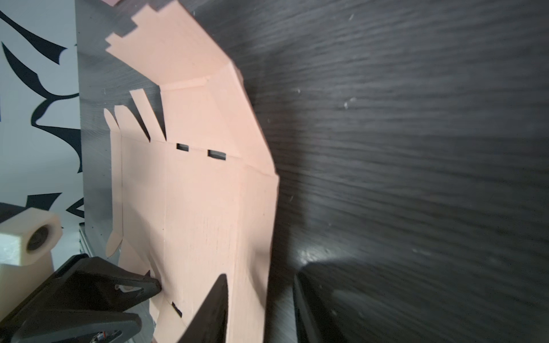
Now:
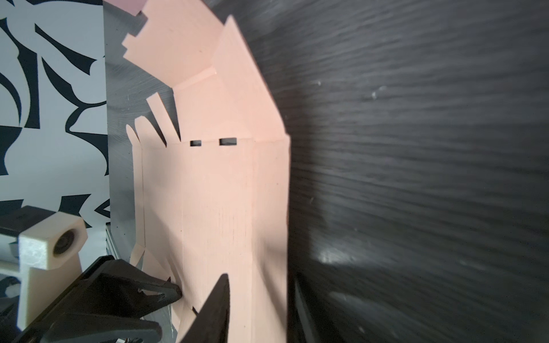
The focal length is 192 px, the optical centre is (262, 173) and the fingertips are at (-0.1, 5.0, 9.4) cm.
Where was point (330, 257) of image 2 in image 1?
[308, 250]
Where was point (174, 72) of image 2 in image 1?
[162, 73]
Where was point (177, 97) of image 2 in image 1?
[164, 96]
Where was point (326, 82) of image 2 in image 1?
[304, 91]
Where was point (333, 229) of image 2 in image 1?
[311, 224]
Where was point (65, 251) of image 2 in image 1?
[39, 248]
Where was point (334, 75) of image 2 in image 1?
[312, 85]
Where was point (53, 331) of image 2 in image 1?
[25, 329]
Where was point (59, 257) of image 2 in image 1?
[33, 253]
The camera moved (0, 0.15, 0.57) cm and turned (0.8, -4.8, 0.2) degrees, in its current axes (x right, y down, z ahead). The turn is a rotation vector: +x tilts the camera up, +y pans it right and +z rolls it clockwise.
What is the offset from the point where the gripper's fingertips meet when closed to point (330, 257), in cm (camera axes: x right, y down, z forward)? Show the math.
In image 1: (308, 250)
Lens distortion: small
Without the rotation = (308, 250) rotated by (-0.8, 4.8, -0.2) degrees = (326, 255)
Parallax in x = 326 - 330 = -4 px, too small to triangulate
Depth by eye ≈ 8.4 cm
Right of the camera ≈ 3.0 cm
Down from the camera ≈ 3.5 cm
From the fingertips = (right, down, depth) - fingertips = (3.0, 3.5, 8.4) - (-0.1, 5.0, 9.4) = (3.1, -1.5, -1.0) cm
Is that point where the fingertips would close? no
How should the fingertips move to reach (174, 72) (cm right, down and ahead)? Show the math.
In image 1: (162, 73)
Lens distortion: small
Without the rotation = (162, 73) rotated by (-0.8, 4.8, -0.2) degrees = (182, 80)
Parallax in x = 182 - 174 = 8 px, too small to triangulate
Depth by eye ≈ 14.6 cm
Right of the camera ≈ -6.7 cm
Down from the camera ≈ -7.2 cm
From the fingertips = (right, down, depth) - fingertips = (-6.7, -7.2, 14.6) - (-0.1, 5.0, 9.4) = (-6.6, -12.2, 5.2) cm
Is that point where the fingertips would close? no
